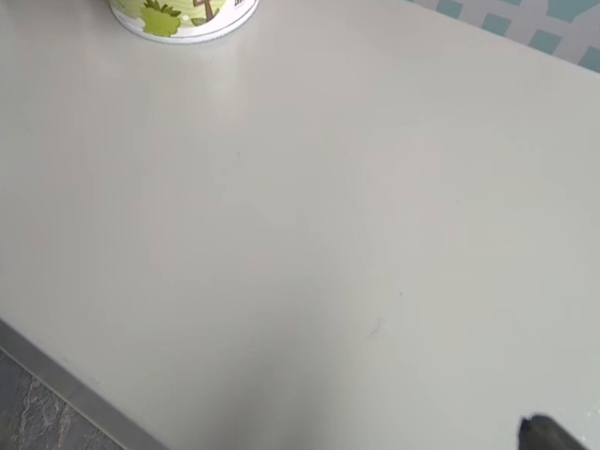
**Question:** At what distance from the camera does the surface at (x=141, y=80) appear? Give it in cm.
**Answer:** 20.8 cm

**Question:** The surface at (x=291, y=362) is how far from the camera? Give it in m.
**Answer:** 0.160 m

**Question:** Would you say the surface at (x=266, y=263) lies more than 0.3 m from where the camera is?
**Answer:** nope

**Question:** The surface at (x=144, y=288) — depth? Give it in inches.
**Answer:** 6.6 in

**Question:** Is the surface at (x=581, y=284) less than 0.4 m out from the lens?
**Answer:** yep

